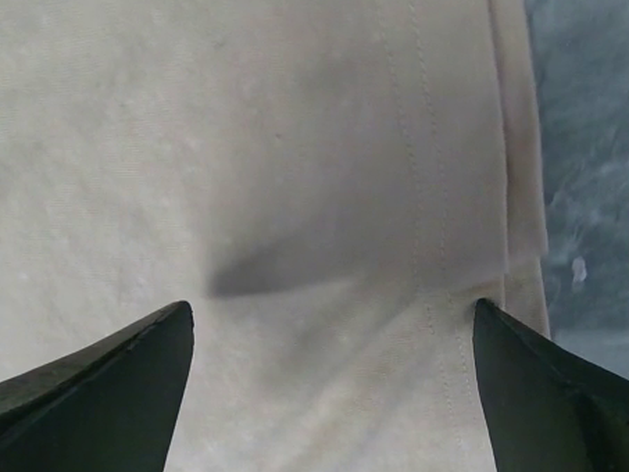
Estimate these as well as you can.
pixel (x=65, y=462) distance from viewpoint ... 8.5 centimeters
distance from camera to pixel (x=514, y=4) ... 11.2 centimeters
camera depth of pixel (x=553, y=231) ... 13.2 centimeters
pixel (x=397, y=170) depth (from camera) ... 13.4 centimeters
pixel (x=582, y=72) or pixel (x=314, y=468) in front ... Pixel (x=582, y=72)
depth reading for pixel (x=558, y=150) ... 12.3 centimeters
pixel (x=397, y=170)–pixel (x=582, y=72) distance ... 4.6 centimeters
